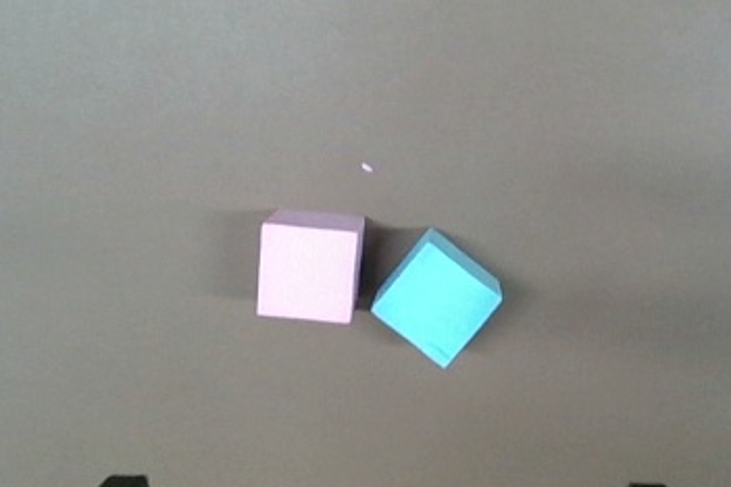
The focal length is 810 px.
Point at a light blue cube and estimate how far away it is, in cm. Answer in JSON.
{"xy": [440, 294], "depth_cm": 51.6}
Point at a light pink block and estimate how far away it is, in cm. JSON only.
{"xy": [311, 250], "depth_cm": 51.7}
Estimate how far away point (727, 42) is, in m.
0.548
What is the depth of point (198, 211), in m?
0.563
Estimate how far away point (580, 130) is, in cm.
55.7
